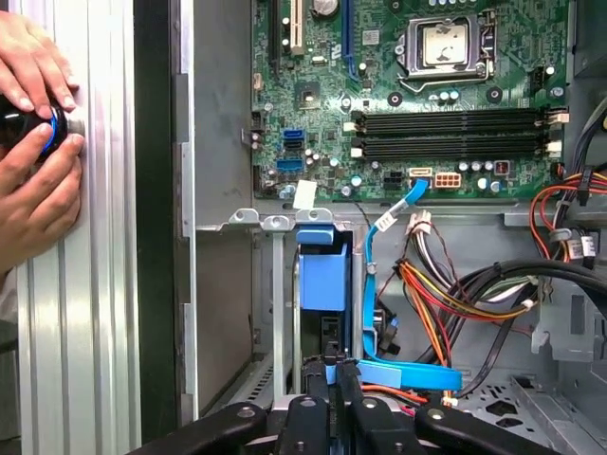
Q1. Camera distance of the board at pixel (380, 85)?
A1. About 30.7 cm.

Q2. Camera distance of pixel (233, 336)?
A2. About 29.1 cm.

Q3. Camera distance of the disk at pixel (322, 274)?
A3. About 17.8 cm.

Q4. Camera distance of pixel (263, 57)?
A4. About 32.5 cm.

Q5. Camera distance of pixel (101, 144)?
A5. About 37.7 cm.

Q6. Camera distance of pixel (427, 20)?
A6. About 29.6 cm.

